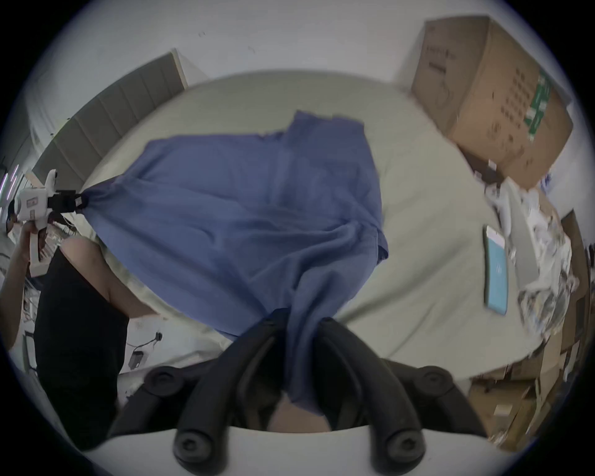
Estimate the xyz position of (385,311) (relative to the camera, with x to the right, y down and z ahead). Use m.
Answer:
(0.099, 0.082, 0.171)

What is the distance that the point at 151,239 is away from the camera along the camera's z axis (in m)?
0.218

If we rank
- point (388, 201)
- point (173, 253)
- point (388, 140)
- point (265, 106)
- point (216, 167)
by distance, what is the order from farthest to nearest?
point (265, 106) → point (388, 140) → point (216, 167) → point (388, 201) → point (173, 253)

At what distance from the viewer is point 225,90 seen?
484mm

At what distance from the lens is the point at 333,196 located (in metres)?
0.231

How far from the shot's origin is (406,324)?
0.534 ft

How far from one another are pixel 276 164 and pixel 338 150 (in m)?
0.110

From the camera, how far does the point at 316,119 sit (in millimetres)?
320

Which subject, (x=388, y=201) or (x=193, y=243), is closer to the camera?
(x=193, y=243)

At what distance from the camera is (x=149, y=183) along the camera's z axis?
26.4cm

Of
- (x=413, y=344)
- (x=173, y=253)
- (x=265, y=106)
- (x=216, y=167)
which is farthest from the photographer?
(x=265, y=106)

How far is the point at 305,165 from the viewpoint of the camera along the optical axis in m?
0.257

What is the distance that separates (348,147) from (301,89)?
35.5cm

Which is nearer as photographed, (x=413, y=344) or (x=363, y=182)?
(x=413, y=344)

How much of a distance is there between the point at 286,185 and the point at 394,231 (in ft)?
0.534

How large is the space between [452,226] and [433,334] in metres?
0.172

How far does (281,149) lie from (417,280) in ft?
0.936

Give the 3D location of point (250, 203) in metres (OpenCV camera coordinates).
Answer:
(-0.064, -0.048, 0.231)

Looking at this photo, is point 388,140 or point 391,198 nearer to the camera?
point 391,198

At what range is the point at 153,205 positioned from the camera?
0.802 feet

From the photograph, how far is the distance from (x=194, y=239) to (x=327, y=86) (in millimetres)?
619

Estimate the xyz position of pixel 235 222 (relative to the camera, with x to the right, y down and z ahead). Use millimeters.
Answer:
(-80, -20, 218)

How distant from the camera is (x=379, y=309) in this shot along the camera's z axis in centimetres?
17.3
